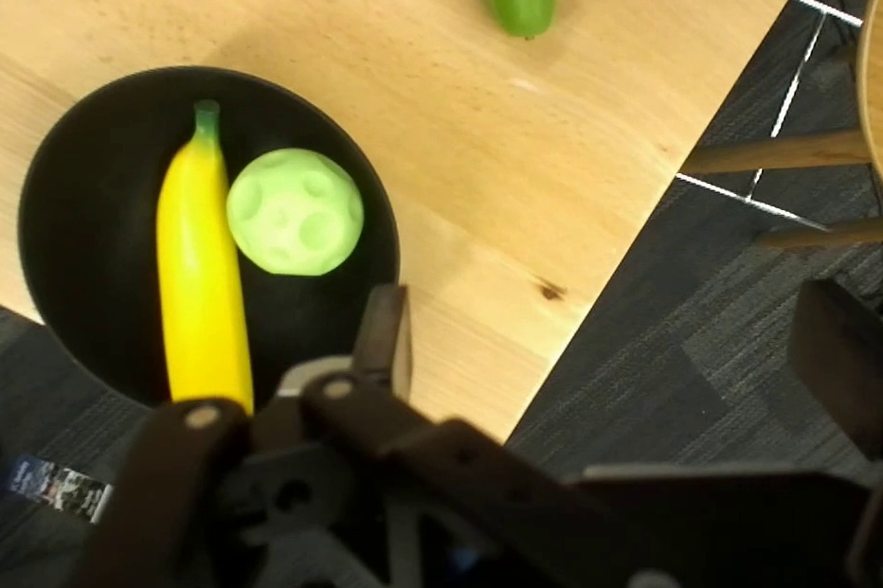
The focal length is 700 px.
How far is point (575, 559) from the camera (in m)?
0.07
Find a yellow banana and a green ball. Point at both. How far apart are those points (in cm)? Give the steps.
Yellow banana: at (194, 242), depth: about 34.7 cm
Green ball: at (296, 212), depth: about 32.9 cm
Gap across the image: about 5.8 cm
Depth gap = 34.7 - 32.9 = 1.8 cm
Distance = sqrt(gap across the image^2 + depth gap^2) = sqrt(5.8^2 + 1.8^2) = 6.1 cm
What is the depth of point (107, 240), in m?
0.36
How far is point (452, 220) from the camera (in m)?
0.40
